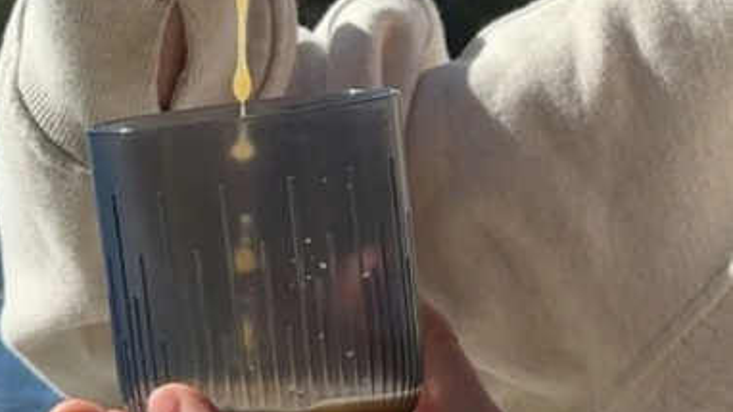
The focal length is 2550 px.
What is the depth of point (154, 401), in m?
0.62
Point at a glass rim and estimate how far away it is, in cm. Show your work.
Location: (252, 112)
Edge pixels: (87, 131), (398, 92)
Span in pixels = sqrt((398 - 87)^2 + (131 - 92)^2) = 313 px
Actual span: about 7.8 cm
Distance from the camera = focal length * actual span / span in pixels = 2550 * 7.8 / 313 = 63.5 cm
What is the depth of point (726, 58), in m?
0.80
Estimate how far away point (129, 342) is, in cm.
63.1
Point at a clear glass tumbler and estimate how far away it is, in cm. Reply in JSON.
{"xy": [265, 267], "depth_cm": 60.8}
